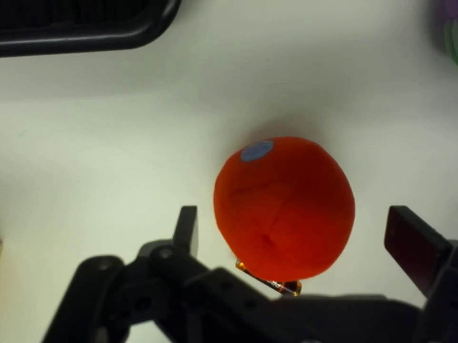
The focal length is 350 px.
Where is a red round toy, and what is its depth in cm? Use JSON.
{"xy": [283, 210], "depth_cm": 16.7}
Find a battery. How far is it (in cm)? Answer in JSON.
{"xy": [292, 288], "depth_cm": 25.2}
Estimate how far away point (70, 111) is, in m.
0.24
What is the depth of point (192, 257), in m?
0.11
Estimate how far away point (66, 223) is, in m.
0.26
